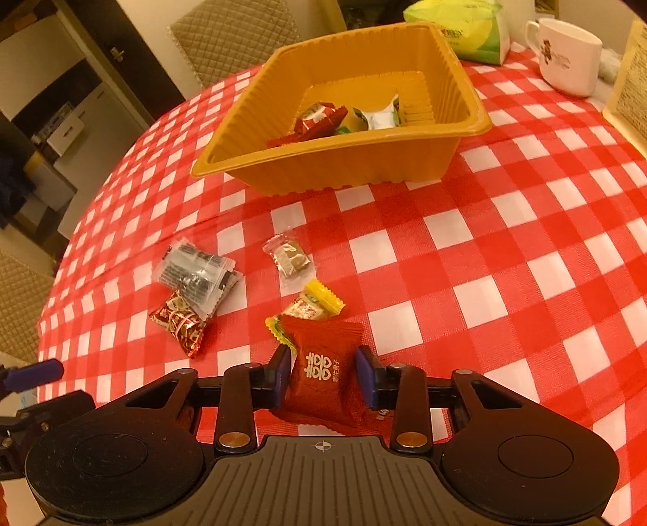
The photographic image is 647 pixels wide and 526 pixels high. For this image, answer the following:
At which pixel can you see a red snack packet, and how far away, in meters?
(323, 398), 0.112 meters

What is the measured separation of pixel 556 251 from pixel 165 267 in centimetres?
30.9

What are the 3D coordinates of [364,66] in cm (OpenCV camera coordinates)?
(5.3, -27.9, 32.1)

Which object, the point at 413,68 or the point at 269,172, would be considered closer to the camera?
the point at 269,172

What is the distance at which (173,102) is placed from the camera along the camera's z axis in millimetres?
2438

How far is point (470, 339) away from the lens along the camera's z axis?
0.514ft

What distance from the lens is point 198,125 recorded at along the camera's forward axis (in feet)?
1.367

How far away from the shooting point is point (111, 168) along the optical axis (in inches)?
78.63

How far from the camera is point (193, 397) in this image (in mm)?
80

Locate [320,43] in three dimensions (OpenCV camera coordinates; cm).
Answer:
(-0.5, -30.8, 30.6)

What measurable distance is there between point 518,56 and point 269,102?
36.0 centimetres

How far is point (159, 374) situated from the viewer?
0.213 m

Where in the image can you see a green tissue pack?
(464, 24)

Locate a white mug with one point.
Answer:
[570, 56]

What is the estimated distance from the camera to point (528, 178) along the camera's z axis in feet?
0.621

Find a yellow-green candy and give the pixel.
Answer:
[311,307]

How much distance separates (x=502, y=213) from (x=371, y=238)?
0.099 meters

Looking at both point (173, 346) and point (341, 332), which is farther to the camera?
point (173, 346)

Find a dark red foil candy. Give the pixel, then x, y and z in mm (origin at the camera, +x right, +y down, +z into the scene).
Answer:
(177, 321), at (-111, 32, 208)

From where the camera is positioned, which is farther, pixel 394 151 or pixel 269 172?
pixel 269 172

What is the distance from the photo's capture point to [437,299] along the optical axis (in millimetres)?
174

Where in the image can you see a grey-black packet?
[194, 271]

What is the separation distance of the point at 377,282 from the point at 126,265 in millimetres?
277
